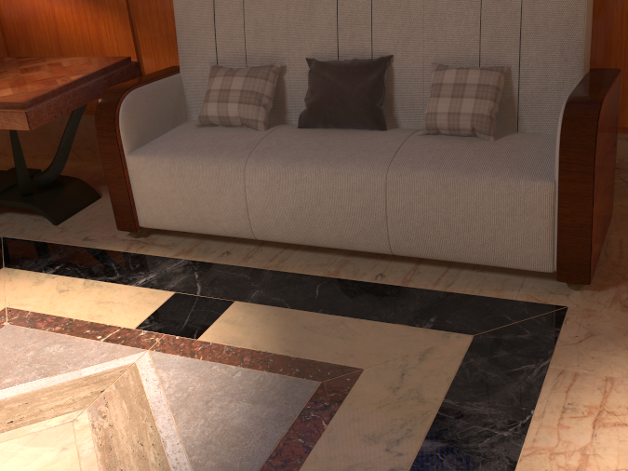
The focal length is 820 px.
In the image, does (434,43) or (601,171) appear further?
(434,43)

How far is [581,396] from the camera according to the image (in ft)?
6.92

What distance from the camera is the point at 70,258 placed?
10.4 ft

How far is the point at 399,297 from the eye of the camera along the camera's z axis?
265cm

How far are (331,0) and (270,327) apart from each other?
47.9 inches

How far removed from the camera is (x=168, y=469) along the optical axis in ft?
6.60

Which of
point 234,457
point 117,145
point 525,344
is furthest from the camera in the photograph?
point 117,145

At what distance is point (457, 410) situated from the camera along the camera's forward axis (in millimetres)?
2112

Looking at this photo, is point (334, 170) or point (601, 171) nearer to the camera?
point (601, 171)

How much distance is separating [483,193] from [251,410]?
38.2 inches

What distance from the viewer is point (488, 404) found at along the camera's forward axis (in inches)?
83.5

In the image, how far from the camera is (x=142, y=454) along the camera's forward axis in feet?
6.80

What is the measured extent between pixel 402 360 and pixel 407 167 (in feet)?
2.17

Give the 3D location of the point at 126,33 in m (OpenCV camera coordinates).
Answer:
(-0.86, -0.92, 3.74)

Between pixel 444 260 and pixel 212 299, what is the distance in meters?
0.78

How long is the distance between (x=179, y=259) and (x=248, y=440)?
113cm

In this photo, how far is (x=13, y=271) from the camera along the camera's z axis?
10.3 feet

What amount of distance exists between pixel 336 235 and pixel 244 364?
64 centimetres

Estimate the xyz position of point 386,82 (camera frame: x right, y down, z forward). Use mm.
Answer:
(260, -549, 2963)

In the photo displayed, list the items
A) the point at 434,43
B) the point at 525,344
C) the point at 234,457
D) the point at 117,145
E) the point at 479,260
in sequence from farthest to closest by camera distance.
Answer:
the point at 117,145 > the point at 434,43 > the point at 479,260 > the point at 525,344 > the point at 234,457

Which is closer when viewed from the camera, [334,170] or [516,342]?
[516,342]

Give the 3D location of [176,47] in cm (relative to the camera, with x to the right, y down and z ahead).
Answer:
(-62, -84, 366)

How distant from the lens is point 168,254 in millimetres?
3119
